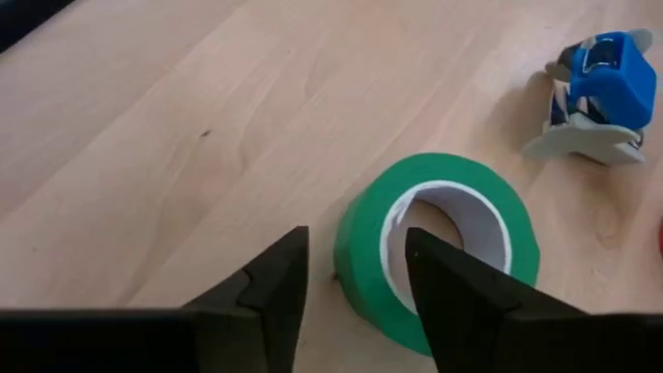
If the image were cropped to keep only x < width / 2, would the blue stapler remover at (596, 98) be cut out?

Yes

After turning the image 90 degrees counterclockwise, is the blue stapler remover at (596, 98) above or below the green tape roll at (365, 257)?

Above

